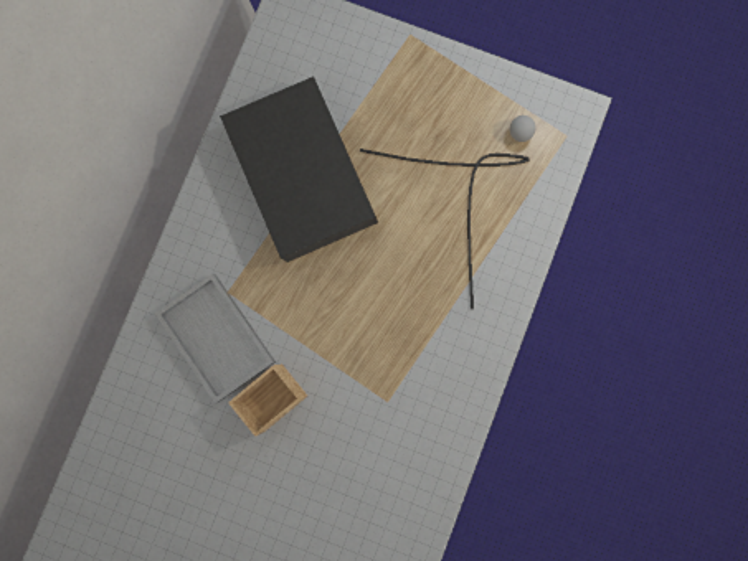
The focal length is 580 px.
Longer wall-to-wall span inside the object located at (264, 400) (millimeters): 81
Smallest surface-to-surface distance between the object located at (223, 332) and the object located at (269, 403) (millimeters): 9
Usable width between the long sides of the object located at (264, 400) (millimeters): 59
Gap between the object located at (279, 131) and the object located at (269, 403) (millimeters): 167
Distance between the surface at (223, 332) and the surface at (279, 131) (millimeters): 338
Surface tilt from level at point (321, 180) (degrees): 0
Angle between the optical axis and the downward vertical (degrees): 8
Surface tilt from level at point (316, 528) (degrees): 0
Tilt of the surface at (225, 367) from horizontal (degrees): 0
